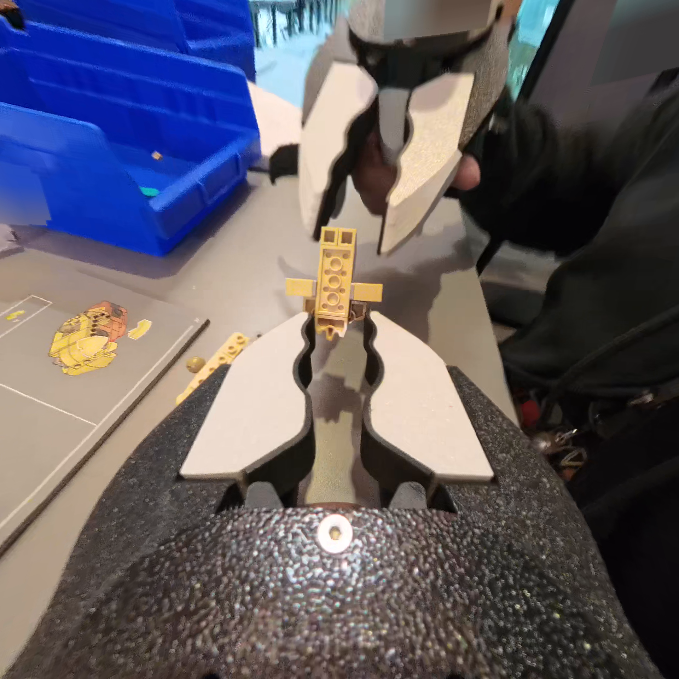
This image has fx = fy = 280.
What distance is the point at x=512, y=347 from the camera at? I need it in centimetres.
Approx. 25.0 cm.
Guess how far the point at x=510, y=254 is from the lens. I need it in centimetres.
Approx. 186.2 cm.
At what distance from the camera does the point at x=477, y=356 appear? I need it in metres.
Approx. 0.237 m.
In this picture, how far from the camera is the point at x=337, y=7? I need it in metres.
Approx. 4.281 m.
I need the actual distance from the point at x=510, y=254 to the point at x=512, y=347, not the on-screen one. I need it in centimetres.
Approx. 196.1 cm.
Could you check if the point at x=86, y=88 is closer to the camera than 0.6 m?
Yes.
